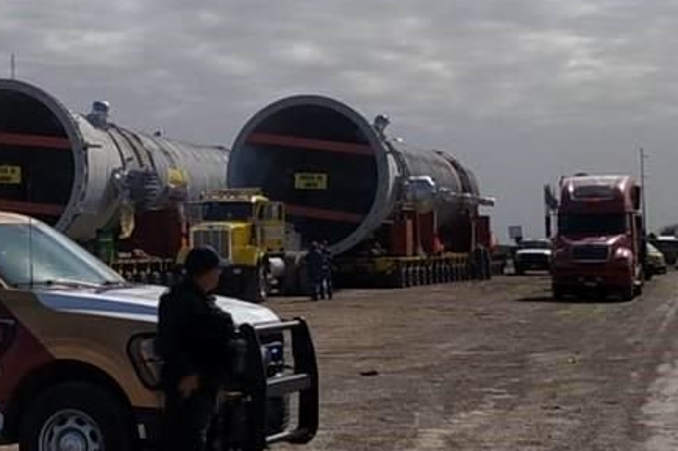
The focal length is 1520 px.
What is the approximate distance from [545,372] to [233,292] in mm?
17191

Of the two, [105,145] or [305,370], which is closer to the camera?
[305,370]

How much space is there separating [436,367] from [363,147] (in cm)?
2741

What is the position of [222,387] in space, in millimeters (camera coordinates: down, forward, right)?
(914, 8710, -650)

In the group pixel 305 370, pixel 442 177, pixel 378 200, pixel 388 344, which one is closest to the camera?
pixel 305 370

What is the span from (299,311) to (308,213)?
12.4 metres

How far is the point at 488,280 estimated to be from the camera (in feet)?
205

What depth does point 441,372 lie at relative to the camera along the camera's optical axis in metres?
19.8

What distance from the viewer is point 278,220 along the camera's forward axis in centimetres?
4065

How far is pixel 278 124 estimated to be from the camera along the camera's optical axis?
1883 inches

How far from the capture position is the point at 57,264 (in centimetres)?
1069

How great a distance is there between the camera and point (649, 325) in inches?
1188

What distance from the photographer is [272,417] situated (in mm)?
10011

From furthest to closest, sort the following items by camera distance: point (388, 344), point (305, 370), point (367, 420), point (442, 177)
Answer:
point (442, 177), point (388, 344), point (367, 420), point (305, 370)

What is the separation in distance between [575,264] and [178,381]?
33558 mm

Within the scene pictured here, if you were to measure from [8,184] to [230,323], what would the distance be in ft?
103

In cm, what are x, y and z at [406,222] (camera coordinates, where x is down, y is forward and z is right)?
(-10, 4944, 221)

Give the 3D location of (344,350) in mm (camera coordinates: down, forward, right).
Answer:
(1959, 24046, 93)

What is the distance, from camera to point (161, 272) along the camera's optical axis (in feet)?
127

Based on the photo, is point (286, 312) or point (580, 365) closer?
point (580, 365)

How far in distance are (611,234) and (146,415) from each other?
33348 millimetres

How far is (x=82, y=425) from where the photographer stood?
31.4 ft
